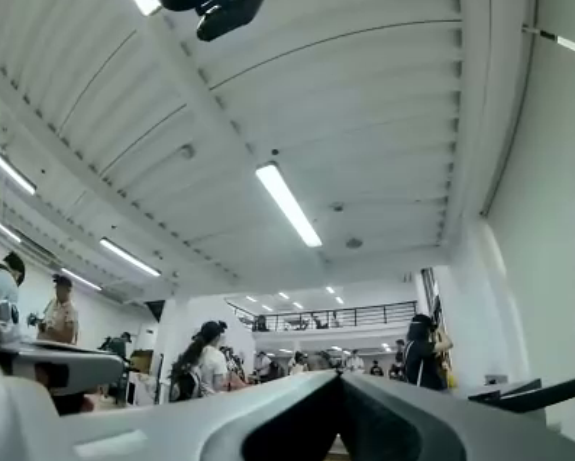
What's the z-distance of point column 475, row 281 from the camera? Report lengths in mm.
1635 millimeters.

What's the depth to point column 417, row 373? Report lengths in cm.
130 centimeters.

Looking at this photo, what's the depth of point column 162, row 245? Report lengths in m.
3.18 meters.

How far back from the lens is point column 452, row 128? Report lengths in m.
1.46 meters.

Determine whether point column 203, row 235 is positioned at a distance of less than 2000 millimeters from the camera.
No.

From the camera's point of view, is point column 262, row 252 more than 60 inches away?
Yes.

